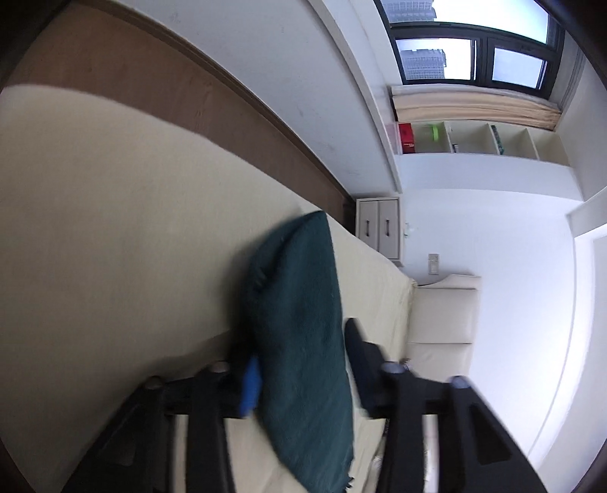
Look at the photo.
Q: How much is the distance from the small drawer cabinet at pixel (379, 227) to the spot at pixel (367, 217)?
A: About 0.150 m.
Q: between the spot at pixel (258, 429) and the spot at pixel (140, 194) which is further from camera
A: The spot at pixel (258, 429).
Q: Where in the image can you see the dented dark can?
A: Not found.
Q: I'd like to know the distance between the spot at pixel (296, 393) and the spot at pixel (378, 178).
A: About 1.889 m.
